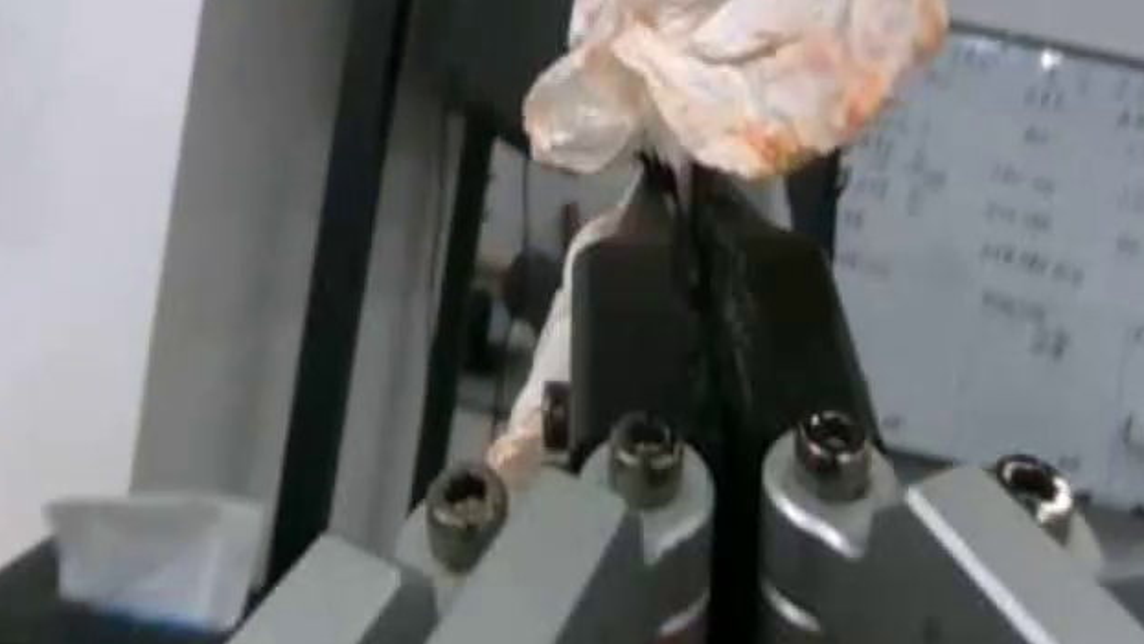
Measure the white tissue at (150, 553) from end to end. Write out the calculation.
True span ≈ 12.6 cm
Endpoints: (56, 540), (257, 569)
Apparent span = √((257 - 56)² + (569 - 540)²) = 203 px
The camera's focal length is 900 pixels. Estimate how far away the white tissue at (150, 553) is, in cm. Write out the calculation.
Depth = focal length · true span / apparent span = 900 · 12.6 / 203 = 55.9 cm
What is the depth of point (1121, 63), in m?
2.790
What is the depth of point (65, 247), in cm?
70.6
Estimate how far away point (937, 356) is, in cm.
284.6
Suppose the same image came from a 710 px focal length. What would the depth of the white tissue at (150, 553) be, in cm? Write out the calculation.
Depth = focal length · true span / apparent span = 710 · 12.6 / 203 = 44.1 cm
